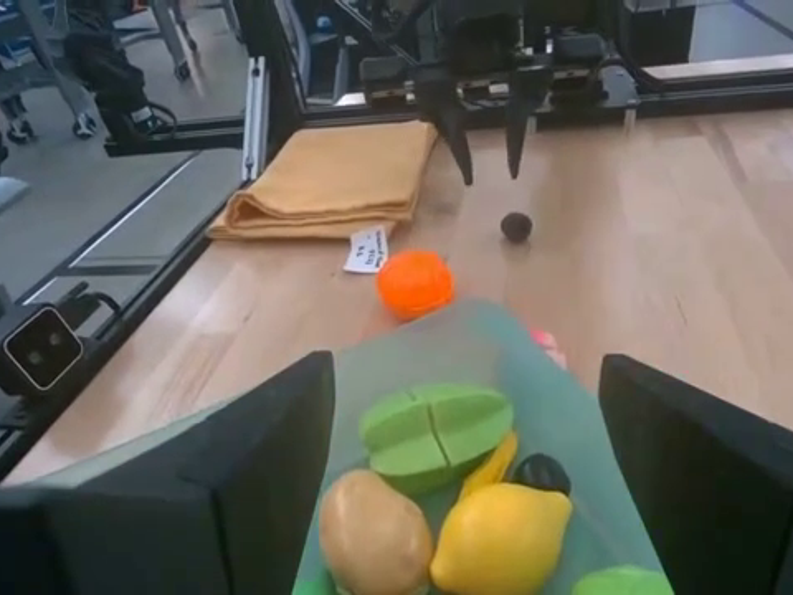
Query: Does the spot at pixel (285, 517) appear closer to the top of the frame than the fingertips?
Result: No.
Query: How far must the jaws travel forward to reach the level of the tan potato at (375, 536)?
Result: Around 2.7 in to go.
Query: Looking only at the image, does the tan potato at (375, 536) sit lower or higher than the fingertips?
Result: In the image, the tan potato at (375, 536) appears lower than the fingertips.
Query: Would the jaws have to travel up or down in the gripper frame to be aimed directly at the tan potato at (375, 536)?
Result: Move the gripper down.
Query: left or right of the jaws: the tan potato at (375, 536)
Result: Looks like left.
